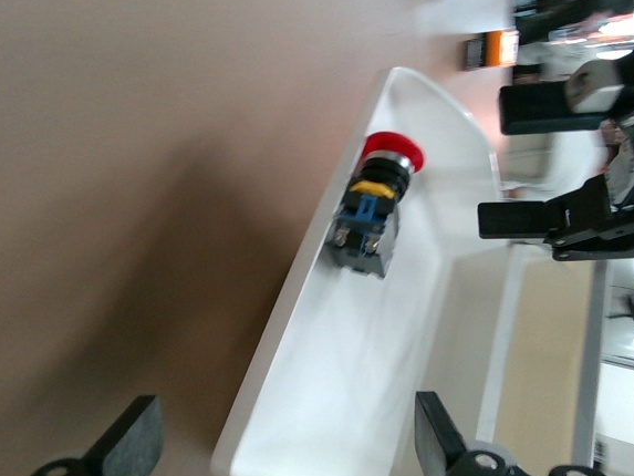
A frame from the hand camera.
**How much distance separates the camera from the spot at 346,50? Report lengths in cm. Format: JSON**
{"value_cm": 50.8}

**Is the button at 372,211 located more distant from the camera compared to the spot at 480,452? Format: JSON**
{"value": true}

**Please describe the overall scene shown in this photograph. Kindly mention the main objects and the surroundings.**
A white container holds a component with a red mushroom-shaped cap, a yellow collar and a blue and dark grey body. The container rests on a brownish surface, and dark gripper parts are visible at the right and bottom edges. A small orange and black object and a blurred, cluttered background appear towards the upper right.

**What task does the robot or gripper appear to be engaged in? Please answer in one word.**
Picking

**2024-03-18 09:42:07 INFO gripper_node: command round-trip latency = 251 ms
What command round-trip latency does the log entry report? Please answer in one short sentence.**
The reported round-trip latency is 251 ms.

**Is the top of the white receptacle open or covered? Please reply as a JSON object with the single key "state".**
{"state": "open"}

